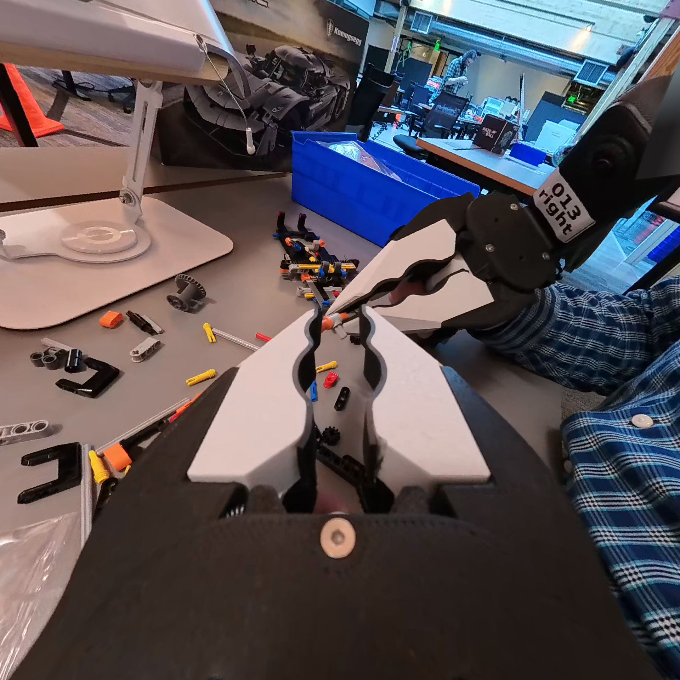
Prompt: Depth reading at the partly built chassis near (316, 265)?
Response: 33.1 cm

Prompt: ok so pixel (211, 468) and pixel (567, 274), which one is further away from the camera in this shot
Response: pixel (567, 274)

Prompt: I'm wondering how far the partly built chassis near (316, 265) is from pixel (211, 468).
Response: 29.1 cm

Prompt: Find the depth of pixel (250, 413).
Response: 7.8 cm

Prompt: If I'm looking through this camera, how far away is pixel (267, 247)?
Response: 38.0 cm

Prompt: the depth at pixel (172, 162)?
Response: 48.3 cm

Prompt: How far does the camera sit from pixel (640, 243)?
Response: 380.7 cm

